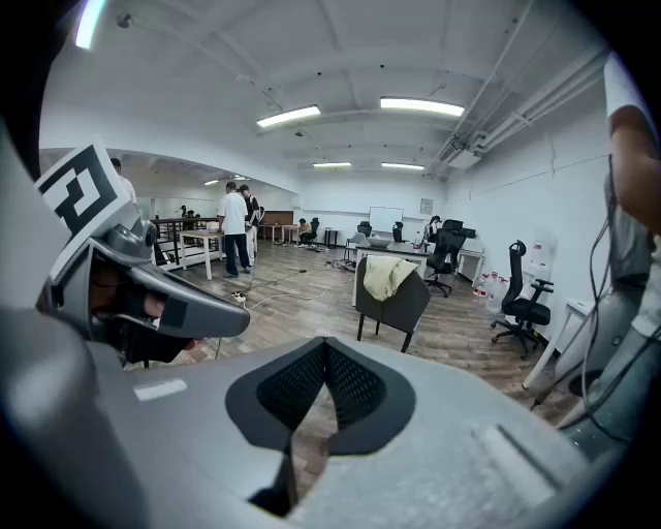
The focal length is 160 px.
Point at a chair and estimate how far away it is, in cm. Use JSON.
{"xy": [398, 303], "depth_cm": 75.3}
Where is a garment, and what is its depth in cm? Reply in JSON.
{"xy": [388, 276], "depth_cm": 67.5}
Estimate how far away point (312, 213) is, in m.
6.053
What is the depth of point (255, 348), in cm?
105.1
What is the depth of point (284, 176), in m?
5.010
